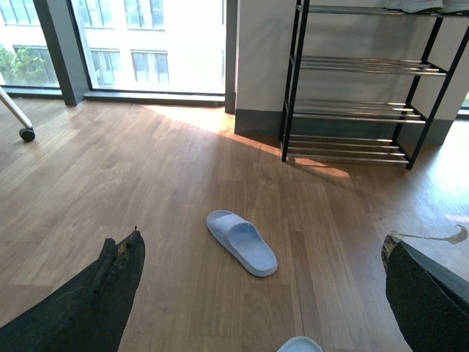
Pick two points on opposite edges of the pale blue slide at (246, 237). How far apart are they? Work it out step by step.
Real size ≈ 9.5 cm
Endpoints: (231, 253), (256, 228)
Size in the image = sqrt((256 - 231)^2 + (253 - 228)^2) = 35 px
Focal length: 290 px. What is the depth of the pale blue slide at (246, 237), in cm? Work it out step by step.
Depth = focal length * real size / size in the image = 290 * 9.5 / 35 = 78.7 cm
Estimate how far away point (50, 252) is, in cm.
73.1
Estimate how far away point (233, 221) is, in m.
0.787
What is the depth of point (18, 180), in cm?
100.5
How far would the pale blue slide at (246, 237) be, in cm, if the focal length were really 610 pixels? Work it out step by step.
Depth = focal length * real size / size in the image = 610 * 9.5 / 35 = 165.6 cm
